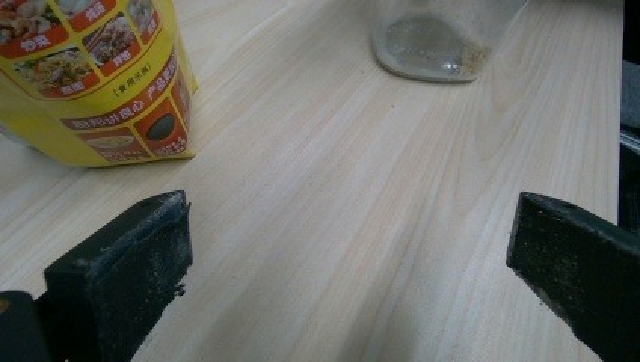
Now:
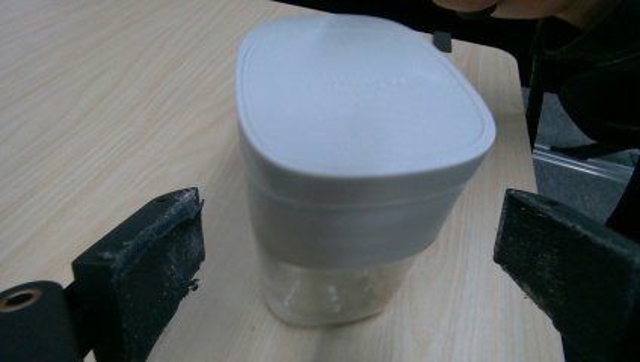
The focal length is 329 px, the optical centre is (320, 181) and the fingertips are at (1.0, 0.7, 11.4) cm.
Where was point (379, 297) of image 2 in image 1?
[467, 65]
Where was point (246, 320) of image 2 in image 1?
[358, 67]
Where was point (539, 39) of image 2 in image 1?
out of view
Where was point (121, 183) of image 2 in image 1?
out of view
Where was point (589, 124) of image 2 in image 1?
out of view
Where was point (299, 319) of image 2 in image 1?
[401, 68]
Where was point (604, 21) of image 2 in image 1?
out of view
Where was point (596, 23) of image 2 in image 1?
out of view
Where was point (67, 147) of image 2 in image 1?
out of view
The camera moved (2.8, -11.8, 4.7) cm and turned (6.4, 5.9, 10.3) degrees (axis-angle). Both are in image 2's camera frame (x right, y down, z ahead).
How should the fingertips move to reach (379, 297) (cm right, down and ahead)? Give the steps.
Match in image 1: (467, 65)
Lens distortion: small
With the camera's turn undone = (467, 65) rotated by (-6.4, -5.9, -10.3) degrees = (406, 89)
Disparity in y = 89 − 297 = -208 px
Pixels from centre = 89 − 181 = -92 px
Depth = (focal length × move down − pixels from centre × move ahead) / disparity = (329 × (-11.8) − (-92) × 4.7) / (-208) = (-3882.2 − (-432.4)) / (-208) = -3449.8 / (-208) = 16.6 cm
Right of the camera = (x − centre x) × depth / focal length = (379 − 320) × 16.6 / 329 = 3.0 cm
Down from the camera = (y − centre y) × depth / focal length = (297 − 181) × 16.6 / 329 = 5.9 cm
From the fingertips = (right, down, depth) − fingertips = (3.0, 5.9, 16.6) − (1.0, 0.7, 11.4) = (2.0, 5.2, 5.2) cm
If I closed now, would that point be between the fingertips? no
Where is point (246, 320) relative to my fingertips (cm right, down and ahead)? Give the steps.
Match in image 1: (358, 67)
Lens distortion: small
With the camera's turn undone = (358, 67) rotated by (-6.4, -5.9, -10.3) degrees = (306, 105)
Disparity in y = 105 − 320 = -215 px
Pixels from centre = 105 − 181 = -76 px
Depth = (focal length × move down − pixels from centre × move ahead) / disparity = (329 × (-11.8) − (-76) × 4.7) / (-215) = (-3882.2 − (-357.2)) / (-215) = -3525 / (-215) = 16.4 cm
Right of the camera = (x − centre x) × depth / focal length = (246 − 320) × 16.4 / 329 = -3.7 cm
Down from the camera = (y − centre y) × depth / focal length = (320 − 181) × 16.4 / 329 = 6.9 cm
From the fingertips = (right, down, depth) − fingertips = (-3.7, 6.9, 16.4) − (1.0, 0.7, 11.4) = (-4.7, 6.2, 5.0) cm
If I closed now, would that point be between the fingertips? no
